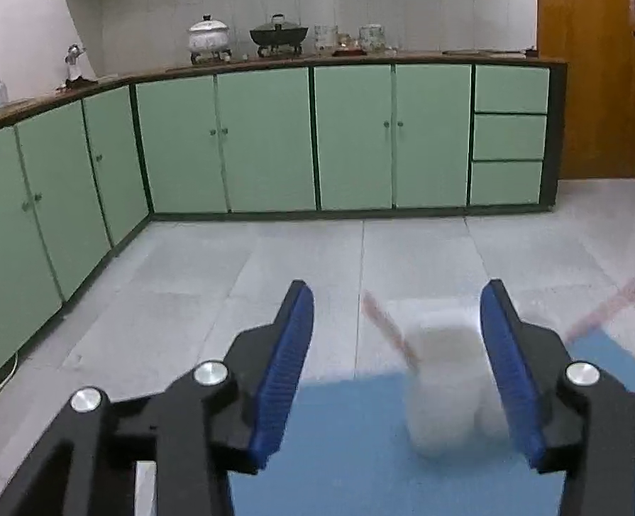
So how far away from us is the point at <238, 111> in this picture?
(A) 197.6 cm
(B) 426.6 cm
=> A
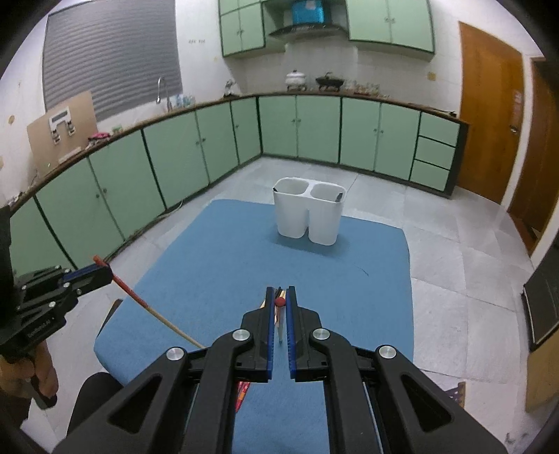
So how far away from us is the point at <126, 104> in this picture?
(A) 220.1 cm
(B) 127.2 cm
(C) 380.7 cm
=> B
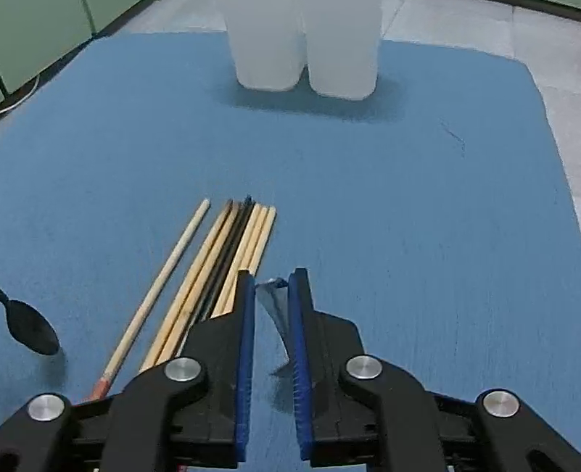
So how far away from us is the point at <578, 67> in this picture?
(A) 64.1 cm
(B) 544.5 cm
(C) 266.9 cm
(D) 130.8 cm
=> D
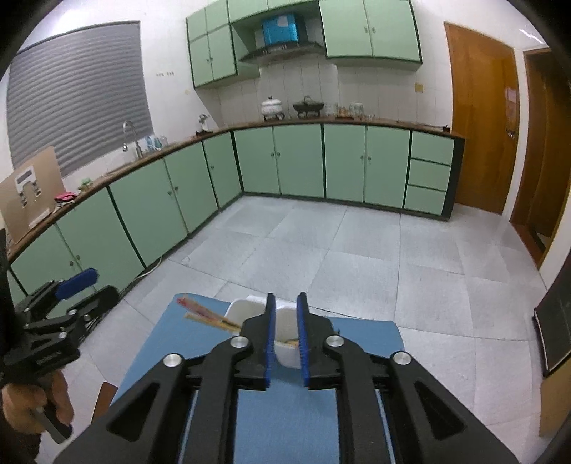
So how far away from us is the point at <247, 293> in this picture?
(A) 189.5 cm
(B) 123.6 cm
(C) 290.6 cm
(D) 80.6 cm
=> B
